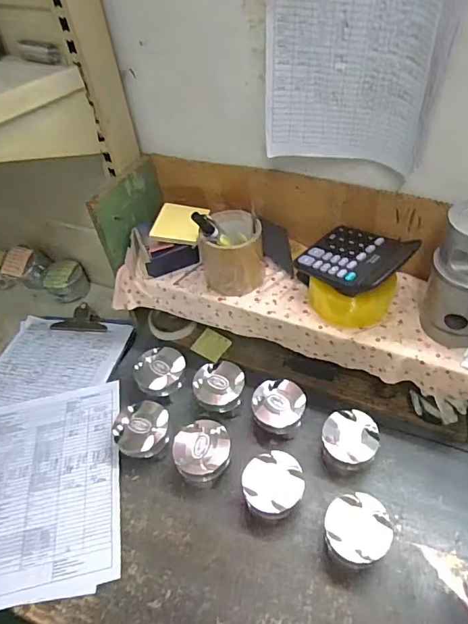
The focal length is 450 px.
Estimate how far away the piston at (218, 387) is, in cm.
71.6
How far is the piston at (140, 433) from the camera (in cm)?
66.2
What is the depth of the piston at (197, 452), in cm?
64.2
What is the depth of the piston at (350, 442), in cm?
64.7
